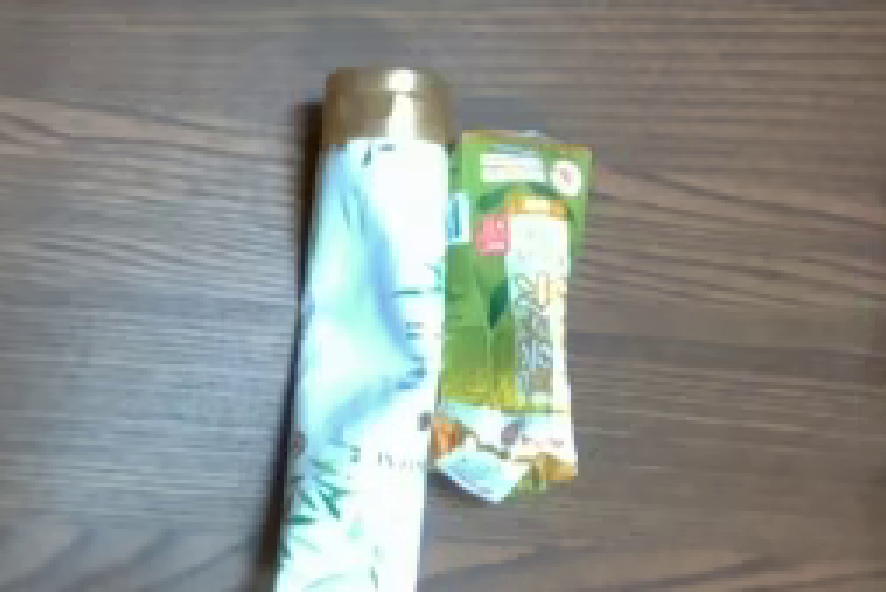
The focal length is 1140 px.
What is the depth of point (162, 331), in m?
0.442
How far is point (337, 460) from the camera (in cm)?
41.3
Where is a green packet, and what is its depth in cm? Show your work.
Location: (516, 169)
Edges: (501, 499), (519, 136)
Apparent span = √((519 - 501)² + (499 - 136)²) = 363 px
Actual span ≈ 13.9 cm
Distance = focal length · actual span / apparent span = 1140 · 13.9 / 363 = 43.7 cm
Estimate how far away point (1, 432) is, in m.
0.427
